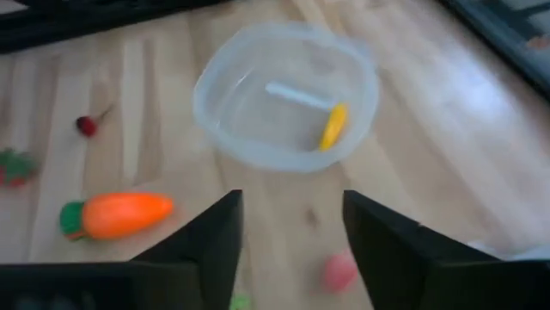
how far do I still have to push forward to be even with the orange carrot
Answer:
4.1 inches
Q: in the tool frame, how should the end effector translate to align with the orange carrot?
Answer:
5.6 inches left, 2.9 inches down
